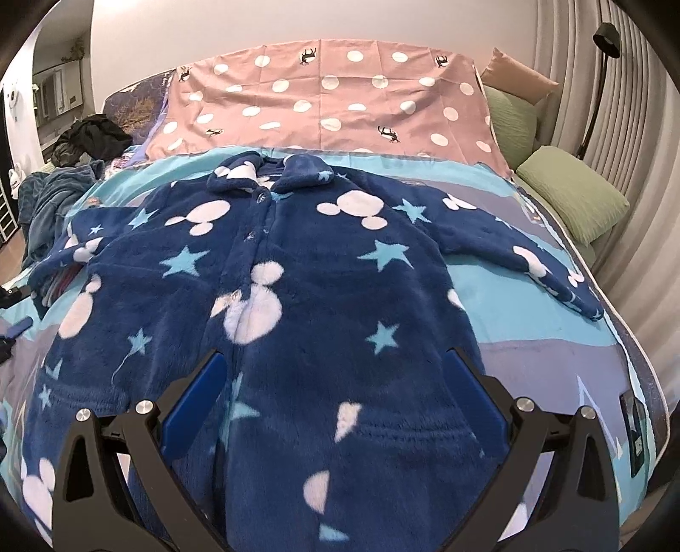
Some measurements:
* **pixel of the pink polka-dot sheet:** <340, 98>
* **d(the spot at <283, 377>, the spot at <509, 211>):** 54.2 cm
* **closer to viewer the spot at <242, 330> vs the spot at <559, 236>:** the spot at <242, 330>
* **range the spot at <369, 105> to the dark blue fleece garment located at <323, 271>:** 89.8 cm
